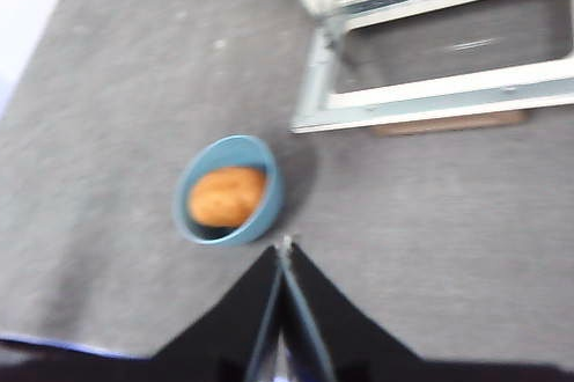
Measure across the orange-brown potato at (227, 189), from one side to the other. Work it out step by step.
True span ~ 5.9 cm
Edge pixels: (227, 167), (227, 226)
Apparent span = 226 - 167 = 59 px
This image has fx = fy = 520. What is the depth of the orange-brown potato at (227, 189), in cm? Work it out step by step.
Depth = focal length * true span / apparent span = 520 * 5.9 / 59 = 52.0 cm
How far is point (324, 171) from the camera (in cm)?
53.5
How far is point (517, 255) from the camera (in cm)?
40.0
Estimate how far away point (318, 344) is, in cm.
8.4
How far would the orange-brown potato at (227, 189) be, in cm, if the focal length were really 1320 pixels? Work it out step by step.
Depth = focal length * true span / apparent span = 1320 * 5.9 / 59 = 132.0 cm
